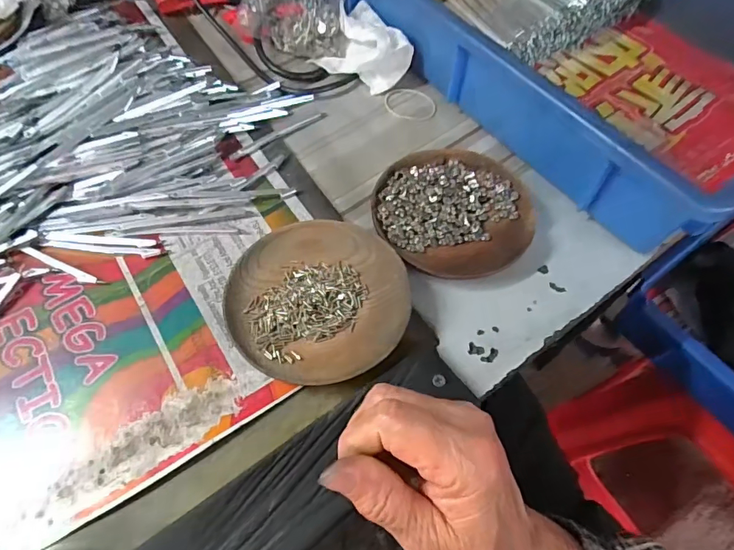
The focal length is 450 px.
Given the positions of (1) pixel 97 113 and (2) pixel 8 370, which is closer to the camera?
(2) pixel 8 370

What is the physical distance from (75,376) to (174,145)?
0.182 meters

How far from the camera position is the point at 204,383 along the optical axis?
27.3 cm

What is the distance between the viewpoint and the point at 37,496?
23.8cm

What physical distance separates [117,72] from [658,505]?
1.079 meters

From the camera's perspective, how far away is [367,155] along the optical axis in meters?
0.382

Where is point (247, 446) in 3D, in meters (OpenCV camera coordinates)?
(-0.068, 0.098, 0.256)

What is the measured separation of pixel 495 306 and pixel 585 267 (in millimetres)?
80

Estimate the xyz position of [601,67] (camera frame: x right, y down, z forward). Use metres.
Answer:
(0.228, -0.201, 0.438)

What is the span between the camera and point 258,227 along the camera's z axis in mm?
336

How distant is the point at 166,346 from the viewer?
28.5 centimetres

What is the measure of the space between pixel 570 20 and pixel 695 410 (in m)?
0.407

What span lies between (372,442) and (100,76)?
350 millimetres

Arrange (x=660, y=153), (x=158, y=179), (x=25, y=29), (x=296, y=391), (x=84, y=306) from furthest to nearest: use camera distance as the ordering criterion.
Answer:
(x=25, y=29) > (x=660, y=153) > (x=158, y=179) > (x=84, y=306) > (x=296, y=391)

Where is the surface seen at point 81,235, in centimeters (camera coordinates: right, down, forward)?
(-20.4, -2.8, 32.3)

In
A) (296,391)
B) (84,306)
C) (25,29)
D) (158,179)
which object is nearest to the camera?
(296,391)

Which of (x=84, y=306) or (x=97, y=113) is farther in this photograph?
(x=97, y=113)

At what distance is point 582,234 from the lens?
0.343 metres

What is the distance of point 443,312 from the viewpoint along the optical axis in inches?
11.90

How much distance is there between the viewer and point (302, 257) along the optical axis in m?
0.314

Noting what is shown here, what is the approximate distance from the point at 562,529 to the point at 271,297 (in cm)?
20.9

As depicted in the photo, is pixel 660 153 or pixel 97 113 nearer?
pixel 97 113

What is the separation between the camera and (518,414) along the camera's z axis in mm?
401
